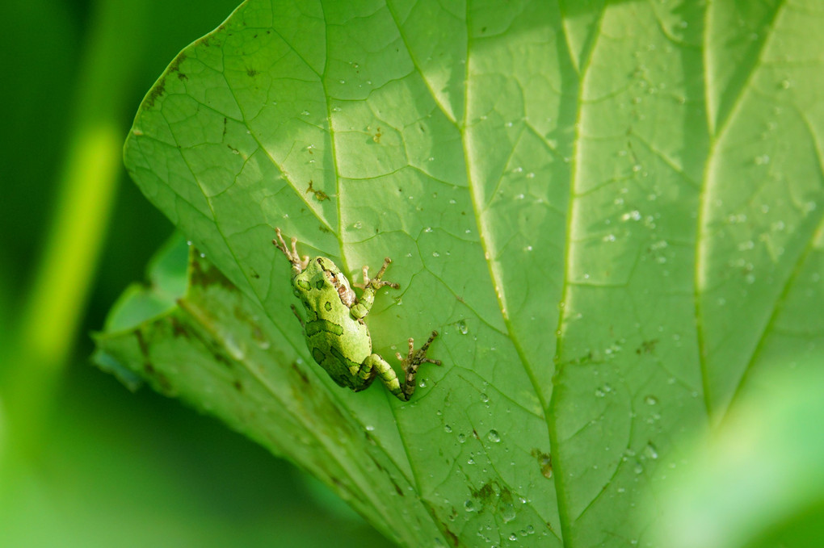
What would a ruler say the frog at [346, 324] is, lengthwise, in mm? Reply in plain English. Probably 40 mm.
